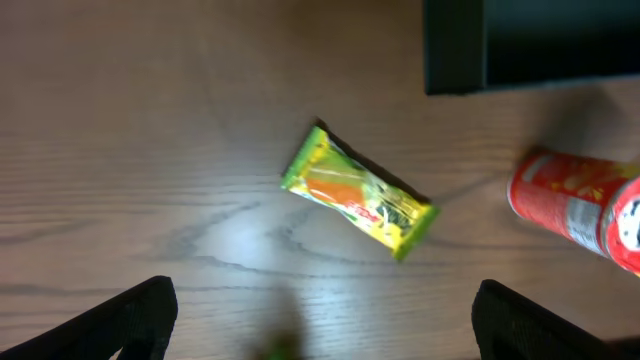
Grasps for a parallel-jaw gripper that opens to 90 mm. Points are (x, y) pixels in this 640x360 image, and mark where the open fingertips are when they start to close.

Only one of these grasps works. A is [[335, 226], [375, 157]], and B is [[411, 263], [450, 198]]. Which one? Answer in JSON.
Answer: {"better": "A", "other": "slips"}

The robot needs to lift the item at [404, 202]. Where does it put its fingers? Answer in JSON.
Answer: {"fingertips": [[338, 226], [382, 164]]}

